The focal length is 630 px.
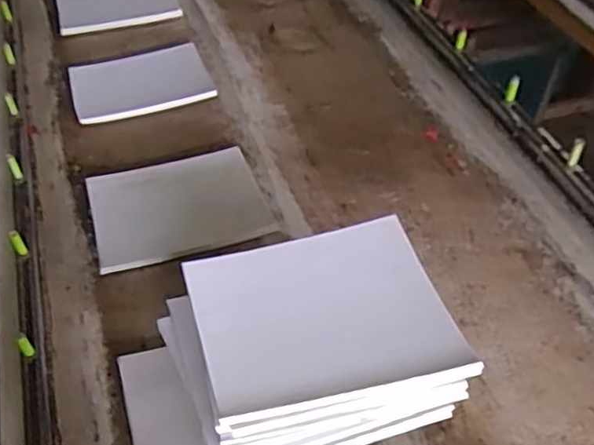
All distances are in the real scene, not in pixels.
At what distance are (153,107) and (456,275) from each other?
2.009ft

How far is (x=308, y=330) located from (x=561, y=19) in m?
1.120

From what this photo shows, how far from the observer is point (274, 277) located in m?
0.727

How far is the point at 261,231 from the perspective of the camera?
3.084ft

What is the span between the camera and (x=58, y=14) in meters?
1.362

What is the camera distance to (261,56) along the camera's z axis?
1288 mm

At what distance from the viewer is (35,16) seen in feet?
4.489

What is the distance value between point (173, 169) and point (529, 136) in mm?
581

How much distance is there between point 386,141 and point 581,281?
391 mm

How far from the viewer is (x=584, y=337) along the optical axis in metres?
0.835

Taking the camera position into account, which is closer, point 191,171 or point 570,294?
point 570,294

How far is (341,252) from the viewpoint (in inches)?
29.26

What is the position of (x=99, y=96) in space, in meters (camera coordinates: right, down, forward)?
(-0.362, -0.221, 1.152)

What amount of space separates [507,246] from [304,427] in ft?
1.509

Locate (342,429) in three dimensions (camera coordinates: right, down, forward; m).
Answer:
(0.049, 0.231, 0.673)

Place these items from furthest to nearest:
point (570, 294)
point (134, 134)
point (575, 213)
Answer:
point (134, 134) → point (575, 213) → point (570, 294)

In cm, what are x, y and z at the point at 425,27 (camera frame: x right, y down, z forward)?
(23.9, -36.5, 130.6)

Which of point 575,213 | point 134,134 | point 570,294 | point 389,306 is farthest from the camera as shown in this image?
point 134,134

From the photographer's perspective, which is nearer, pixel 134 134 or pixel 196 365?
pixel 196 365

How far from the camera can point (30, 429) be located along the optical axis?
2.242 feet

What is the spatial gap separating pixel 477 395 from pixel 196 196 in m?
0.504

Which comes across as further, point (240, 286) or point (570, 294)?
point (570, 294)

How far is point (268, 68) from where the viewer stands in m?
1.263
